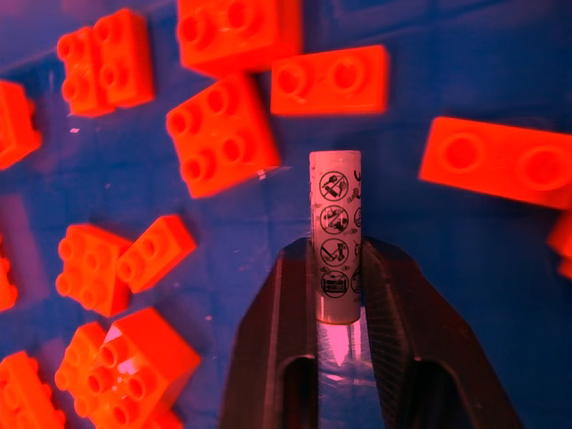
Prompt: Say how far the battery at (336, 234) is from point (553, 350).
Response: 6.4 cm

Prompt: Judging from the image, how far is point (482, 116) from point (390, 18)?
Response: 3.7 cm

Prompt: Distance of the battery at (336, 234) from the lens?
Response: 9.4 cm

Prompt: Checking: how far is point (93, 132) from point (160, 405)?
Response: 11.8 cm

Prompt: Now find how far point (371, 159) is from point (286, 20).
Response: 4.7 cm

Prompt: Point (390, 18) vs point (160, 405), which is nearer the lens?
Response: point (390, 18)

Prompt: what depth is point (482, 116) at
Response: 9.0 cm

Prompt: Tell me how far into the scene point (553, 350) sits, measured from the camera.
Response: 9.1 cm

